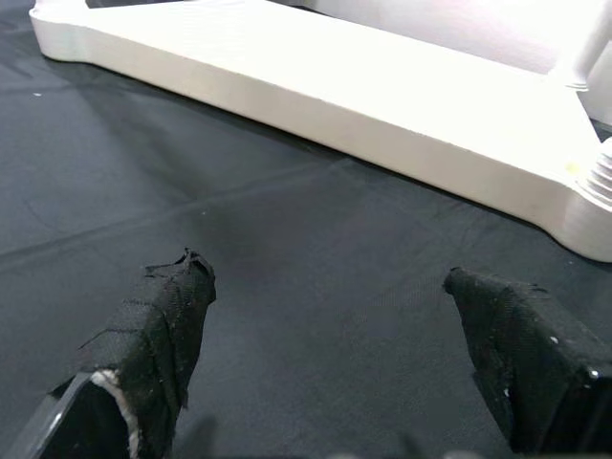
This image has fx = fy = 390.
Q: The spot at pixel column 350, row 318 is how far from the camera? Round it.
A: 7 inches
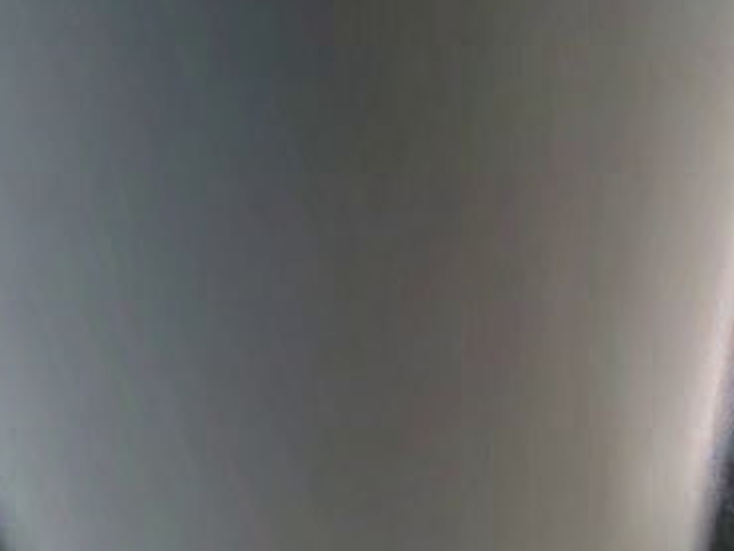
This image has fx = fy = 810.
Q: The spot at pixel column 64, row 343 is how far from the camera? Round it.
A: 2 inches
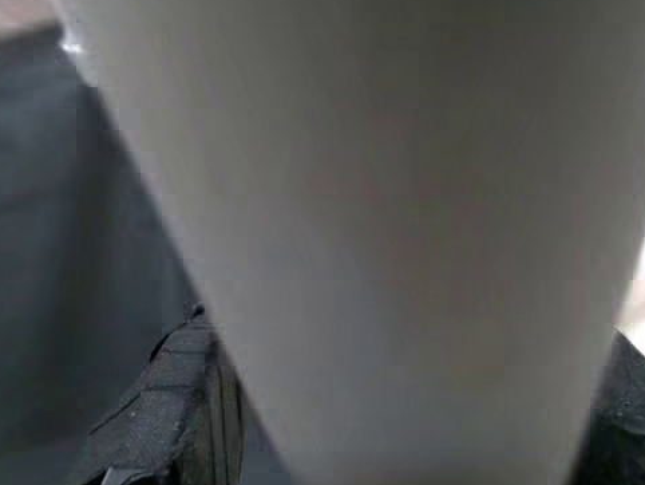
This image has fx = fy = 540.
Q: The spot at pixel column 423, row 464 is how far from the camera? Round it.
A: 2 inches
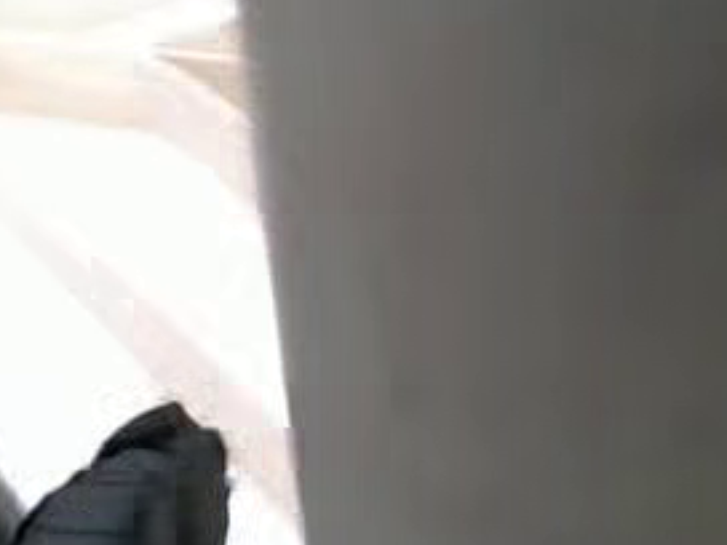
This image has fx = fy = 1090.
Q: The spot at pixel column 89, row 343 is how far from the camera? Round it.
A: 9 inches
